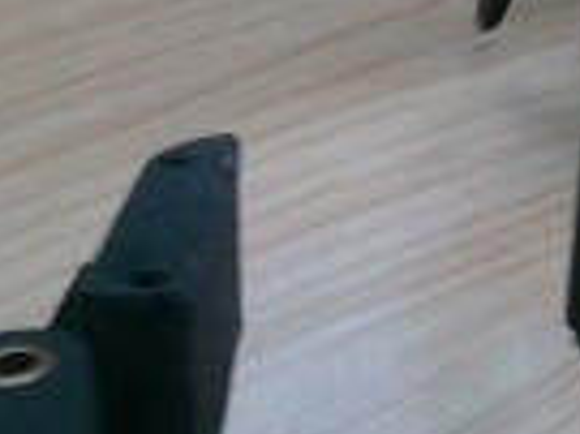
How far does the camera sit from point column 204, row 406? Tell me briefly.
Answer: Point column 204, row 406 is at a depth of 7.9 cm.
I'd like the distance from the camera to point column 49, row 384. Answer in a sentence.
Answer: Point column 49, row 384 has a depth from the camera of 6.6 cm.
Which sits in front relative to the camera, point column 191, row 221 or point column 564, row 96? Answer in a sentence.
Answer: Of point column 564, row 96 and point column 191, row 221, the one nearer the lens is point column 191, row 221.
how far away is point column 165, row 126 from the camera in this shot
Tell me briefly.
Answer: The depth of point column 165, row 126 is 20.1 cm.
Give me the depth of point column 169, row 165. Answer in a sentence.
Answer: The camera sees point column 169, row 165 at a depth of 9.6 cm.
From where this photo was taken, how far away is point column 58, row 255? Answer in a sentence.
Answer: The camera is separated from point column 58, row 255 by 17.5 cm.
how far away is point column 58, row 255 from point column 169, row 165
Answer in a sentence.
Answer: The straight-line distance between point column 169, row 165 and point column 58, row 255 is 8.6 cm.
